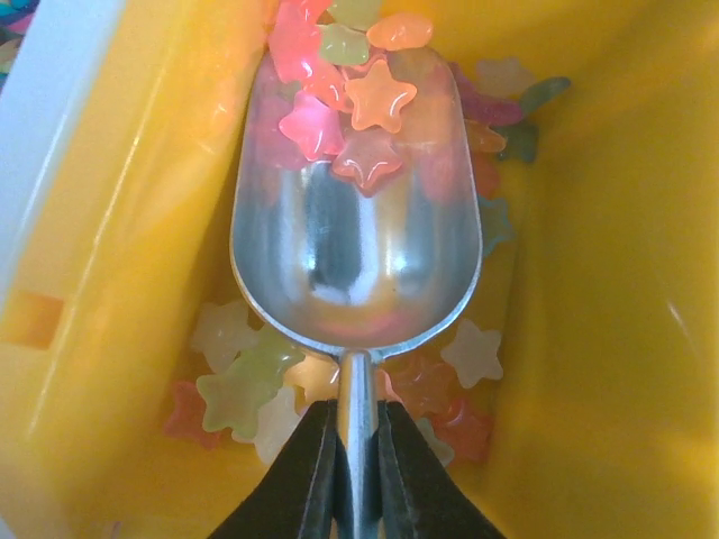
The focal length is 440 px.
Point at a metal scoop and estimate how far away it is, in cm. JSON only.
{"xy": [357, 275], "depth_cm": 10.9}
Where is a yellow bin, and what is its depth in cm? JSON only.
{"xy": [604, 446], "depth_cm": 10.6}
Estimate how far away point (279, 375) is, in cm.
12.9
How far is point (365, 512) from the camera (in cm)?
7.1
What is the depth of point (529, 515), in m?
0.122
